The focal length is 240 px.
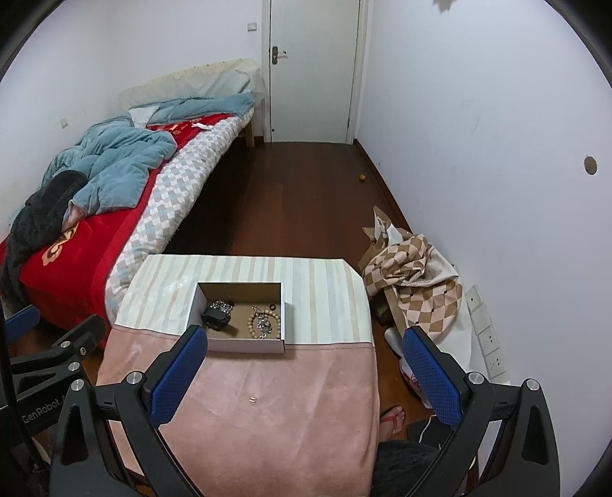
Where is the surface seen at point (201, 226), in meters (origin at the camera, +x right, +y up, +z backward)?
(-0.609, 0.194, -1.295)

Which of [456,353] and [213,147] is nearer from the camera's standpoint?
[456,353]

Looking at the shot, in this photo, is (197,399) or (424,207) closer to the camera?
(197,399)

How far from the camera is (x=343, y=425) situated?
328mm

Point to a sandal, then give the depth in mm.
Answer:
[391,418], 639 mm

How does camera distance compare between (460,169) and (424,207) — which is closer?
(460,169)

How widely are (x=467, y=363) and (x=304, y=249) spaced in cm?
91.4

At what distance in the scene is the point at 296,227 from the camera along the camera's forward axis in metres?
1.324

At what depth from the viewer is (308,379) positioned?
0.387 m

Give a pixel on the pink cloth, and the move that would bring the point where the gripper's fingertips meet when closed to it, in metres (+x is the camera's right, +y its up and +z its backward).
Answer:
(268, 421), offset (-0.063, -0.239, -0.201)

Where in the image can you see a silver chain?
(220, 305)

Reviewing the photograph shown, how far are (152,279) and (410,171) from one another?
1.329m

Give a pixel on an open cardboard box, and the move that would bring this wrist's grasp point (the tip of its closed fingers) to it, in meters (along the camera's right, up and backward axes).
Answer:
(196,304), offset (-0.212, -0.051, -0.292)

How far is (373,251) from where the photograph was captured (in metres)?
0.948

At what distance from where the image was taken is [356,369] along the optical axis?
40.0 cm

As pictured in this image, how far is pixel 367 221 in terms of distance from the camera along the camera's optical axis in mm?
1389

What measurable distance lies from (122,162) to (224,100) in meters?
1.186

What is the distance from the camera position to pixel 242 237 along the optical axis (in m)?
1.249

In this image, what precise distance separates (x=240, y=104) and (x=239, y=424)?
1.923 metres

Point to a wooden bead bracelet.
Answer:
(264, 324)

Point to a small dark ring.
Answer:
[272, 306]

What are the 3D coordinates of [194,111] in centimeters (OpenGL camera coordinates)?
(-86.4, 116.0, -142.7)

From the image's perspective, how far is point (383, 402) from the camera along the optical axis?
71.5 centimetres
